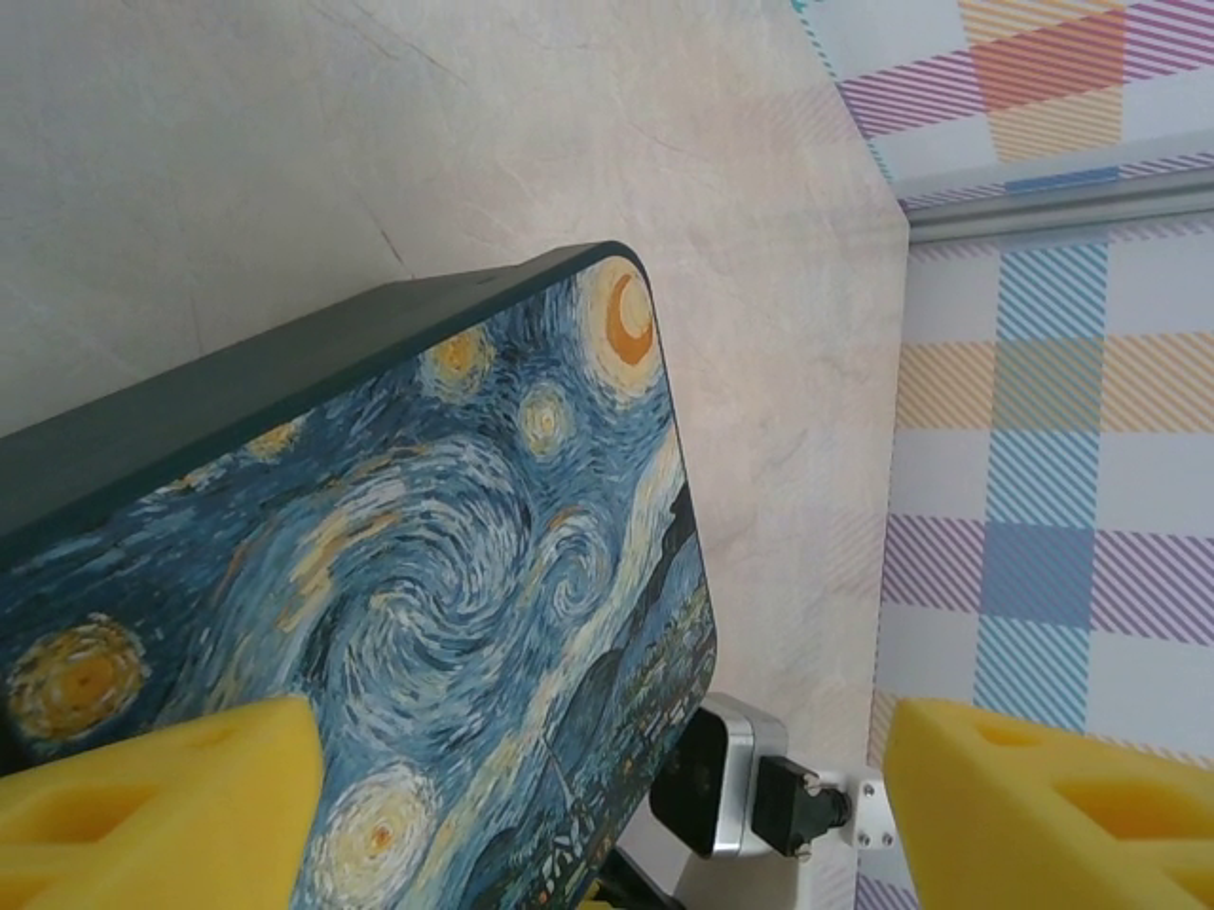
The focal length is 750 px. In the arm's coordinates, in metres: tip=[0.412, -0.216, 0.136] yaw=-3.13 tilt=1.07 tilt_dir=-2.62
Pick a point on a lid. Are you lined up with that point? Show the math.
Lid: at (437, 588)
Spot straight below the gripper: (382, 686)
Gap right in the picture ≈ 0.011 m
Gap up in the picture ≈ 0.013 m
Picture right, in the arm's axes = (cos(yaw), sin(yaw)) = (cos(-3.13), sin(-3.13)) = (-1.000, -0.012)
Picture up, in the arm's axes = (-sin(yaw), cos(yaw)) = (0.012, -1.000)
Move = gap right × picture right + gap up × picture up = 0.011 × (-1.000, -0.012) + 0.013 × (0.012, -1.000) = (-0.011, -0.013) m
Target = tip + move = (0.412, -0.216) + (-0.011, -0.013) = (0.401, -0.229) m
Length of the move = √((-0.011)² + (-0.013)²) = 0.017 m
Lined up (within 0.02 m)? 0.017 < 0.02, so yes
